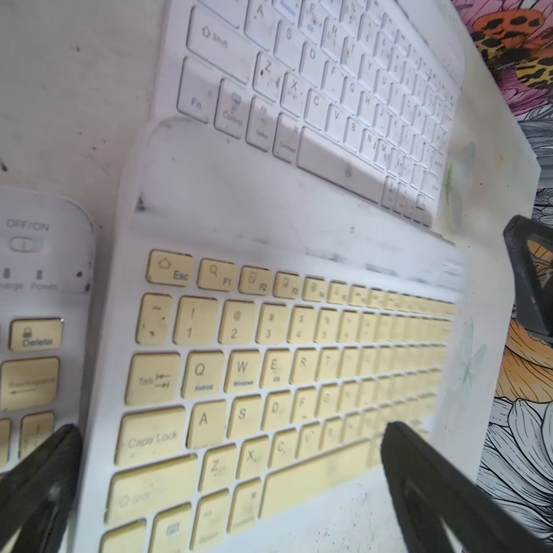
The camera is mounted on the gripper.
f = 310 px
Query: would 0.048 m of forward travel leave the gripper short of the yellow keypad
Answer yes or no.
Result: no
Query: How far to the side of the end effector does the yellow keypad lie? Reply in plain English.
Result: The side offset from the fingertips to the yellow keypad works out to 0.018 m right.
